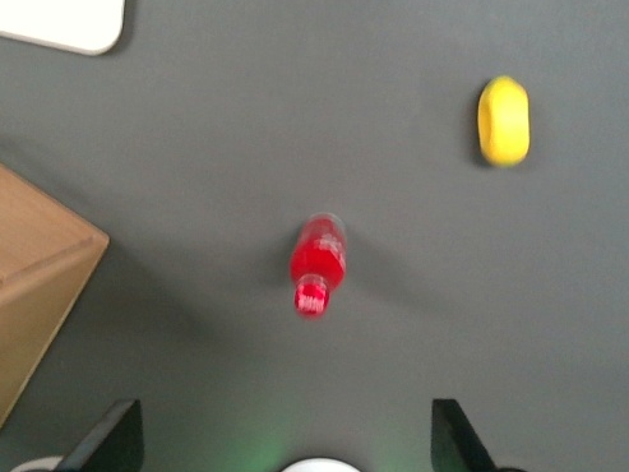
- depth to the point at column 624, row 328: 0.570 meters.
- the point at column 295, row 325 depth from viewpoint: 0.590 meters.
- camera depth of the point at column 486, row 183: 0.534 meters.
- the point at column 514, row 267 range from camera: 0.557 meters.
- the point at column 555, row 214 depth: 0.539 meters.
- distance from the point at column 518, row 180 to the point at column 555, row 214: 0.058 meters.
